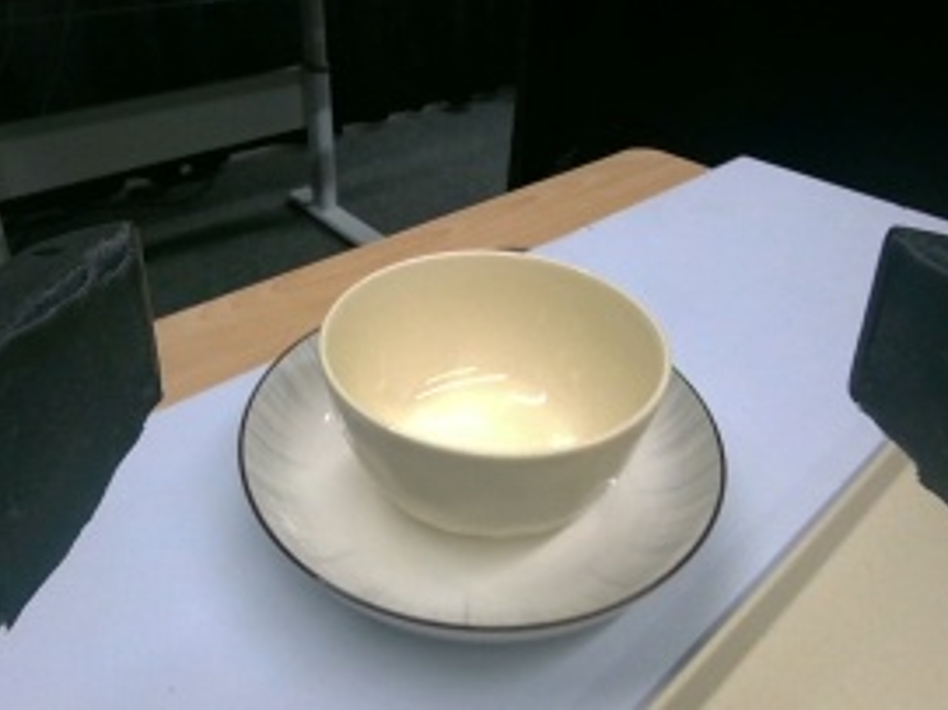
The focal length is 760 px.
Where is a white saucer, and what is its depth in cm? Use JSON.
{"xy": [470, 589], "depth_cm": 25.6}
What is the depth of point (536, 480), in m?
0.225
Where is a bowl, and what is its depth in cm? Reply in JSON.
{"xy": [491, 351], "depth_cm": 32.7}
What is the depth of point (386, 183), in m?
2.100
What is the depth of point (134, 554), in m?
0.274
